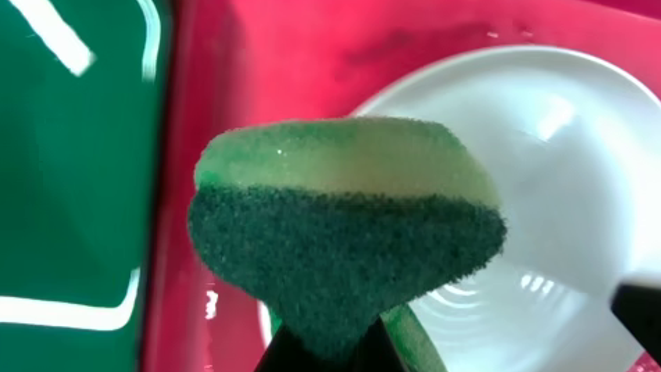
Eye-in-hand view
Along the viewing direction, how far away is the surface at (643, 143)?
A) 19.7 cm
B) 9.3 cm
A
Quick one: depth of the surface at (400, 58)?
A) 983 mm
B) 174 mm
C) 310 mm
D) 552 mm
B
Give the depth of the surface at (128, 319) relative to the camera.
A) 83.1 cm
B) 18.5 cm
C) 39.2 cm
B
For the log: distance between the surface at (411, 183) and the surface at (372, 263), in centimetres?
1.4 cm
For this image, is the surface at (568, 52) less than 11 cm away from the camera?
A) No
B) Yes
A
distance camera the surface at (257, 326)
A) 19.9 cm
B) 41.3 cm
A
